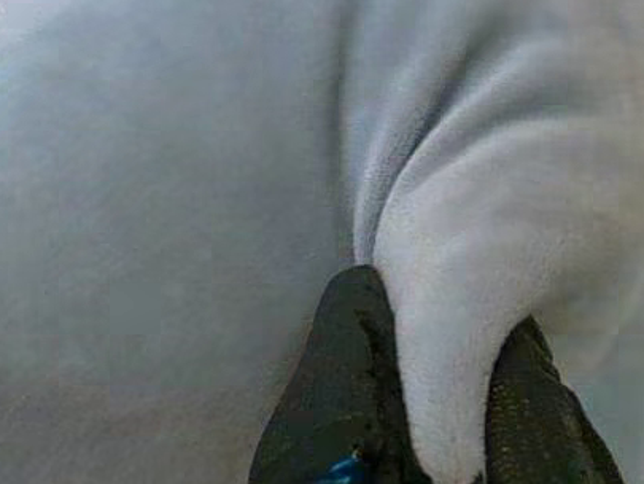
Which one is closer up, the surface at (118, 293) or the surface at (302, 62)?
The surface at (118, 293).
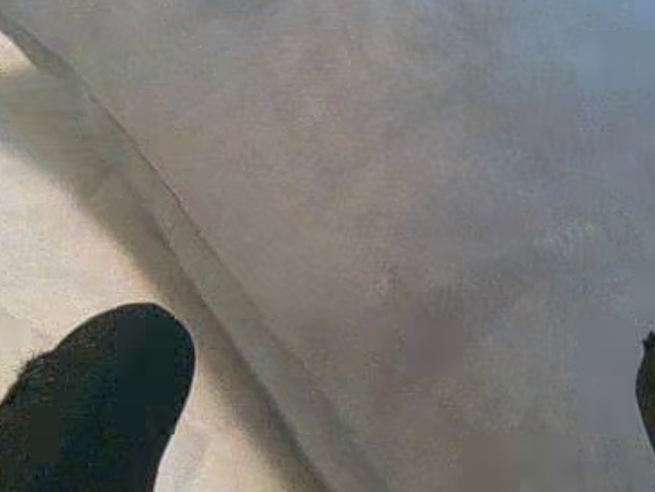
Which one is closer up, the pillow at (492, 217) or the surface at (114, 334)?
The surface at (114, 334).
